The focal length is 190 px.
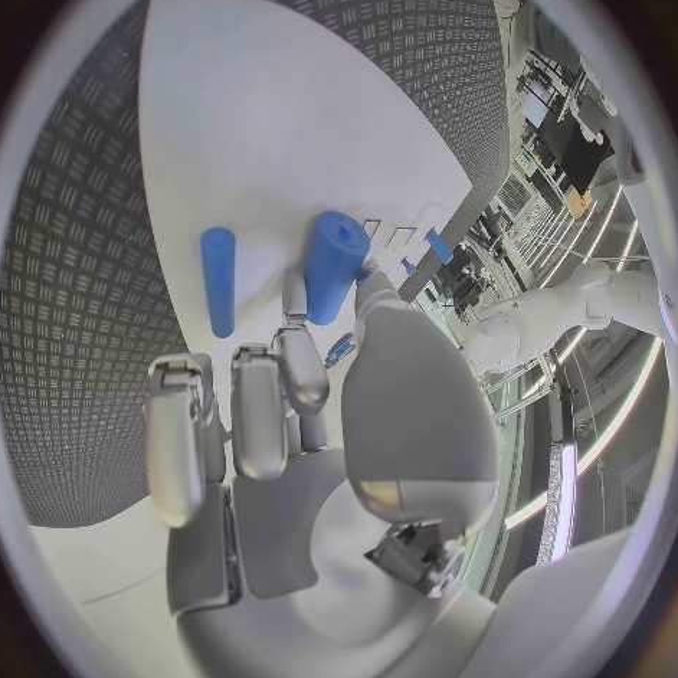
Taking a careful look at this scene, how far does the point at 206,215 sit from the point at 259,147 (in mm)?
30

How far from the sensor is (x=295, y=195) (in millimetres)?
83

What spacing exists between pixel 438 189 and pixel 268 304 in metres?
0.20

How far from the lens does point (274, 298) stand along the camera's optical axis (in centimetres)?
13.2

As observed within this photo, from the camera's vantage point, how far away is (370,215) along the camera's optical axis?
13.4cm

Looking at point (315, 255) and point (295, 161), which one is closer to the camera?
point (295, 161)

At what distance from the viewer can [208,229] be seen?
0.07 meters

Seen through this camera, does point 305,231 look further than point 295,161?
Yes

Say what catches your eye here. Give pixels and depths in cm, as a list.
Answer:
- thinner blue peg (216,279): 6.9 cm
- blue cylinder (333,267): 10.6 cm

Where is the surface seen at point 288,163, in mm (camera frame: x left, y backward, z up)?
(21, -69, 61)

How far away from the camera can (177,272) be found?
0.218ft

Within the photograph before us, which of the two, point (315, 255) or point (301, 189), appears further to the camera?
point (315, 255)

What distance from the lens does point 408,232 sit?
0.506 feet

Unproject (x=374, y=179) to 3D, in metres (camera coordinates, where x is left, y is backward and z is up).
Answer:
(-0.024, -0.109, 0.083)

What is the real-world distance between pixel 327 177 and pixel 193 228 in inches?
2.64

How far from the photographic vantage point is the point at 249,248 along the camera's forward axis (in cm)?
8.8

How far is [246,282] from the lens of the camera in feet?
0.34
